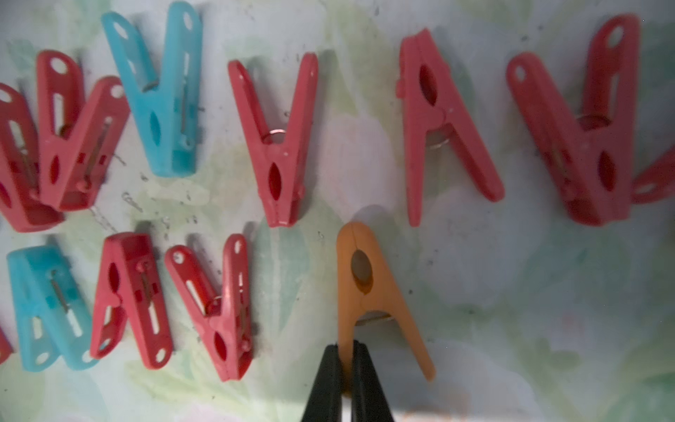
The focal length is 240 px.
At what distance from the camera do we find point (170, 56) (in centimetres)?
8.2

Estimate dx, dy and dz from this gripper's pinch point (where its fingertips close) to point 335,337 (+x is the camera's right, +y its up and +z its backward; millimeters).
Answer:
(-3, 4, -5)

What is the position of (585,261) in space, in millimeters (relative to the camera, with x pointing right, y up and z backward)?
(88, -14, -85)

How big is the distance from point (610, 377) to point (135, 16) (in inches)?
8.80

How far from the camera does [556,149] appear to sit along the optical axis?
0.08 meters

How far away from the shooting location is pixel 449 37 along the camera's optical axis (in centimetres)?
8.0

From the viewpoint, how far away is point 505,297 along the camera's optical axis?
90 millimetres

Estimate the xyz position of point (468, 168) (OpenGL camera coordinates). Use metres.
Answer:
(0.045, 0.017, -0.084)

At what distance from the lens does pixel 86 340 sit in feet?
0.37

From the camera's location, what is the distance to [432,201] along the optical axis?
88 mm

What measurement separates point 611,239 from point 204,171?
154 millimetres

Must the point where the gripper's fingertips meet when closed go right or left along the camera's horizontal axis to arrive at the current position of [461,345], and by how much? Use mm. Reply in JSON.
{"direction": "right", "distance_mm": 47}

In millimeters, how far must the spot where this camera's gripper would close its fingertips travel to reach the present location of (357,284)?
30

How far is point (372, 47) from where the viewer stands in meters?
0.08

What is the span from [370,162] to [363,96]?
0.072ft

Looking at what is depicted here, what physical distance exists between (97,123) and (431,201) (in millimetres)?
130

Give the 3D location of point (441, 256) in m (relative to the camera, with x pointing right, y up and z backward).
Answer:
(0.039, -0.014, -0.091)

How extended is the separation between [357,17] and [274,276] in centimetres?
9.6

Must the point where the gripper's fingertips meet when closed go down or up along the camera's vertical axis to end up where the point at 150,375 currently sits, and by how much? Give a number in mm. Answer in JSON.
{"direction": "down", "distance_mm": 21}

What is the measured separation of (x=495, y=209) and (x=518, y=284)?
28 mm

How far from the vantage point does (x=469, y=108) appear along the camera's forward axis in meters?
0.08

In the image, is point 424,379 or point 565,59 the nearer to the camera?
point 565,59

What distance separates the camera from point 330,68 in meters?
0.09
